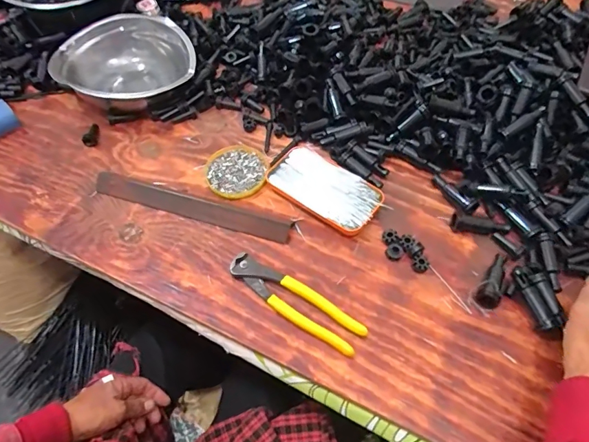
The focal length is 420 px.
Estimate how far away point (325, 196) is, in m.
0.54
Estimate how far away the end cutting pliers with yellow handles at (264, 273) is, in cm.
46.7
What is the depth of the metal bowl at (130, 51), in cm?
65.4
